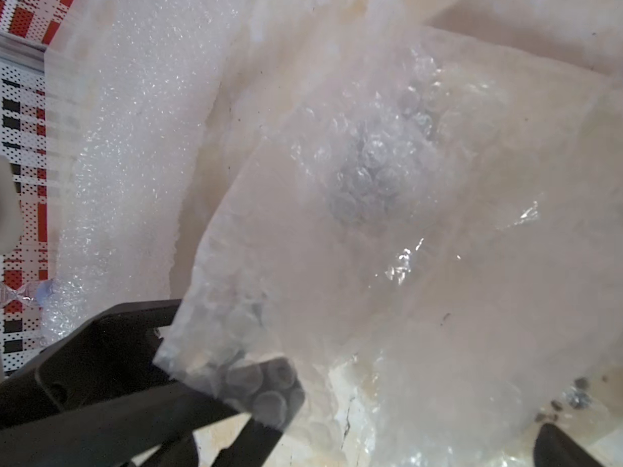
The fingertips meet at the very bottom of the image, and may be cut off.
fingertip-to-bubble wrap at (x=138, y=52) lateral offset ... 24.3 centimeters left.
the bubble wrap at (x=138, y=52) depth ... 36.8 centimeters.
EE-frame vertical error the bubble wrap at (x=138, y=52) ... 11.1 centimeters up.
